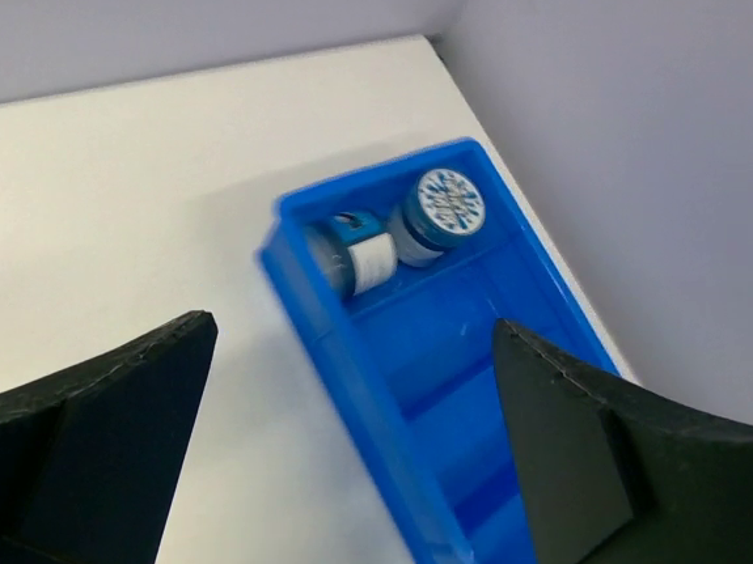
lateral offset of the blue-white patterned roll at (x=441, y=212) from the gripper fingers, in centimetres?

6.0 cm right

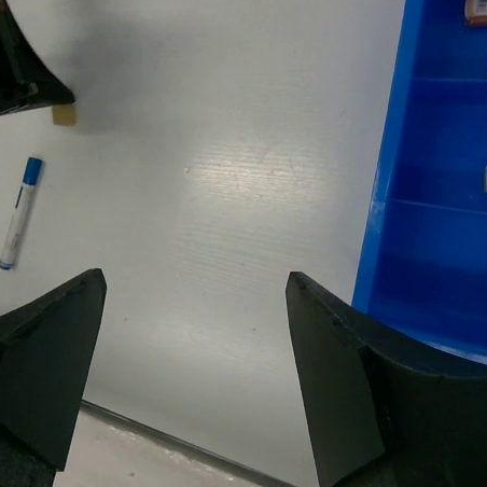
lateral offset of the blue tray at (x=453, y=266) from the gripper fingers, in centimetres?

19.5 cm right

